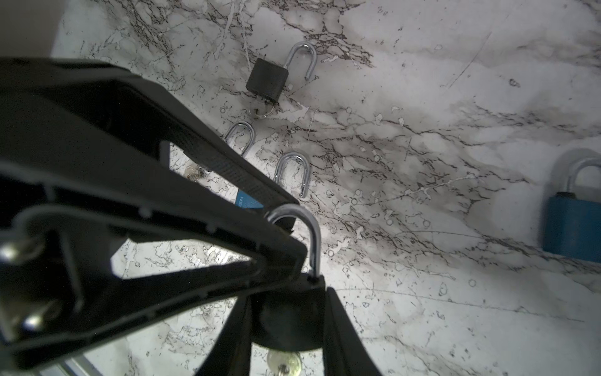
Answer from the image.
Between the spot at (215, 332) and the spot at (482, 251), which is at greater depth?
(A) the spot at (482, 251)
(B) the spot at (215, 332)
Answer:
(B) the spot at (215, 332)
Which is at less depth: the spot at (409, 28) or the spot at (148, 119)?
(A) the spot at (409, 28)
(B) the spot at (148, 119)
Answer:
(B) the spot at (148, 119)
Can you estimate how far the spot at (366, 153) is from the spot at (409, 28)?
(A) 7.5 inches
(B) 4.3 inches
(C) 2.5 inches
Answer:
(B) 4.3 inches
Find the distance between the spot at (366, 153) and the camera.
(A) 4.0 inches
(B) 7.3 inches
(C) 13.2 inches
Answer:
(B) 7.3 inches
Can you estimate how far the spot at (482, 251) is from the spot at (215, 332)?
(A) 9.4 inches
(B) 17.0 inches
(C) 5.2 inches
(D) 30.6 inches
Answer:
(A) 9.4 inches
